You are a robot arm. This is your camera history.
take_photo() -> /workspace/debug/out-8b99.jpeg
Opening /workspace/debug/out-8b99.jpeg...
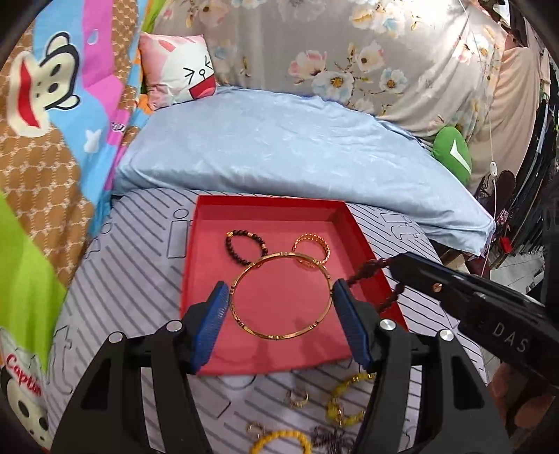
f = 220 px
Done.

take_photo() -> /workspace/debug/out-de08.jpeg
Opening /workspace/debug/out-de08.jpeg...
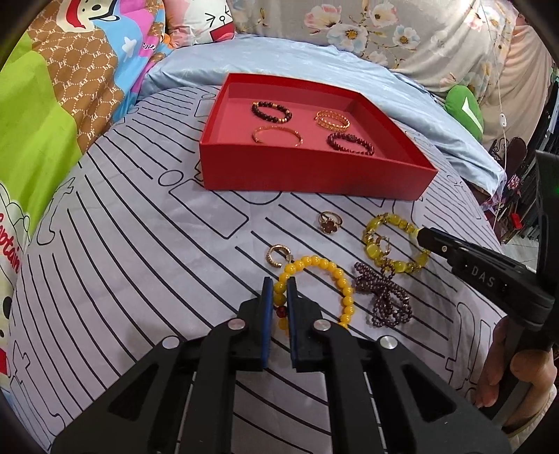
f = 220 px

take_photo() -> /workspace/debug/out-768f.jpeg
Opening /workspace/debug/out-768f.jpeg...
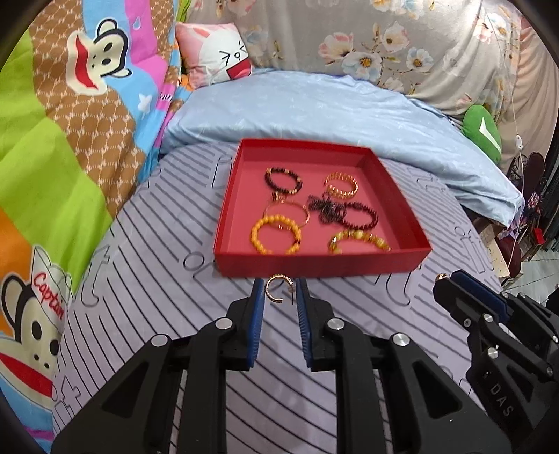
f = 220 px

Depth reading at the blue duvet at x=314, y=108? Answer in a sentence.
The camera is separated from the blue duvet at x=314, y=108 by 21.1 in.
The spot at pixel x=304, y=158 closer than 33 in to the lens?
Yep.
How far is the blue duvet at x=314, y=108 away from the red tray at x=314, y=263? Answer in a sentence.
The vector from the blue duvet at x=314, y=108 to the red tray at x=314, y=263 has a length of 19.7 in.
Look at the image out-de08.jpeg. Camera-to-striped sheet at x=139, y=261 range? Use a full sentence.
The camera's distance to the striped sheet at x=139, y=261 comes out to 5.3 in.
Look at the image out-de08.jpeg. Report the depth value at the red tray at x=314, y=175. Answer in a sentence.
Measured from the camera, the red tray at x=314, y=175 is 7.0 in away.
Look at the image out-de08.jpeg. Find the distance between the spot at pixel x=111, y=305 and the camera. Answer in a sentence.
The camera depth at the spot at pixel x=111, y=305 is 4.3 in.
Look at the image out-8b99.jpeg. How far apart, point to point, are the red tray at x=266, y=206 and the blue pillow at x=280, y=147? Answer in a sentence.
Between the red tray at x=266, y=206 and the blue pillow at x=280, y=147, the distance is 9.0 in.
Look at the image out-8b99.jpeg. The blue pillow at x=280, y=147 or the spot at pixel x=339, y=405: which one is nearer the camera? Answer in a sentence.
In the depth comparison of the blue pillow at x=280, y=147 and the spot at pixel x=339, y=405, the closer one is the spot at pixel x=339, y=405.
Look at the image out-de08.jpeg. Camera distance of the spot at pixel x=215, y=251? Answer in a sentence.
The range from the camera to the spot at pixel x=215, y=251 is 6.0 in.
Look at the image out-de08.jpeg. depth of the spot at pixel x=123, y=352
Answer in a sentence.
The range from the camera to the spot at pixel x=123, y=352 is 3.7 in.
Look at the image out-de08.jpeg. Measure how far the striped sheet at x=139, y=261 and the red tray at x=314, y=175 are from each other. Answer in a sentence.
Taking depth into account, the striped sheet at x=139, y=261 and the red tray at x=314, y=175 are 6.2 in apart.
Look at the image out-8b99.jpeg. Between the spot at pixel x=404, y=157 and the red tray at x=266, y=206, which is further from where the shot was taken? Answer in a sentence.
From the camera's viewpoint, the farther of the red tray at x=266, y=206 and the spot at pixel x=404, y=157 is the spot at pixel x=404, y=157.
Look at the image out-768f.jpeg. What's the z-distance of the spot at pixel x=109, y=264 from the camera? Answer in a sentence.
The picture puts the spot at pixel x=109, y=264 at a depth of 8.5 in.
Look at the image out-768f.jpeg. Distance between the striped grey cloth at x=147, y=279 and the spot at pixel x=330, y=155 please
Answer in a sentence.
distance from the striped grey cloth at x=147, y=279 to the spot at pixel x=330, y=155 is roughly 14.0 in
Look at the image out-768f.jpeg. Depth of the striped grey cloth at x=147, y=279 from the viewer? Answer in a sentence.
Measured from the camera, the striped grey cloth at x=147, y=279 is 8.4 in away.
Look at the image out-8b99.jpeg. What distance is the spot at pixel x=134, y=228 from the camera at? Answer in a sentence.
Along the camera's viewing axis, the spot at pixel x=134, y=228 is 11.5 in out.
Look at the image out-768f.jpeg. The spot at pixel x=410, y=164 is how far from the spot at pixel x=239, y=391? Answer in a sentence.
The spot at pixel x=410, y=164 lies at a distance from the spot at pixel x=239, y=391 of about 21.5 in.
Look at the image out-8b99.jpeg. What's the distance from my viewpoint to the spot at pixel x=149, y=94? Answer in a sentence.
The spot at pixel x=149, y=94 appears at a camera distance of 22.3 in.
